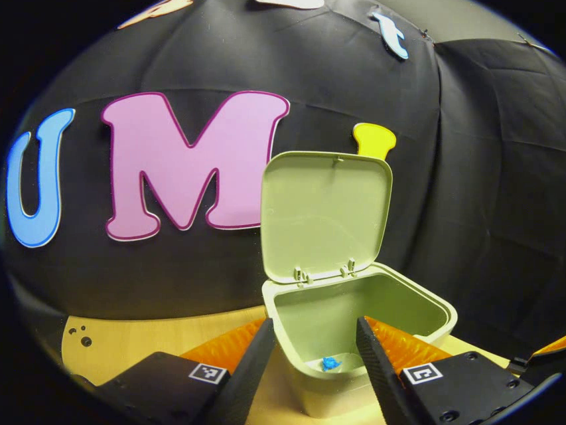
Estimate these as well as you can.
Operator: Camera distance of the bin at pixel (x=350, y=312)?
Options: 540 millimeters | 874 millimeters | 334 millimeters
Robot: 334 millimeters
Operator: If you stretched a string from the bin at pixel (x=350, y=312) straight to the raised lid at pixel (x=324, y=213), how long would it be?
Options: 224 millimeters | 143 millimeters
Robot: 224 millimeters
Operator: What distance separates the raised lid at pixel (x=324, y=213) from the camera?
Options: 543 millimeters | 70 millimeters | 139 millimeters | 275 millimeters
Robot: 275 millimeters
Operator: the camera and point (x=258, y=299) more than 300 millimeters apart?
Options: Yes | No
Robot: Yes
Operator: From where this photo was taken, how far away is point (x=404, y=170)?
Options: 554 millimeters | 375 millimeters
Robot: 554 millimeters
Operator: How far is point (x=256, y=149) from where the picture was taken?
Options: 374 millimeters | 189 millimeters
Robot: 374 millimeters
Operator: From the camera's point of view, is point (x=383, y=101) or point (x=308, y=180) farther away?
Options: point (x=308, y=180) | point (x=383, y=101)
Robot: point (x=383, y=101)
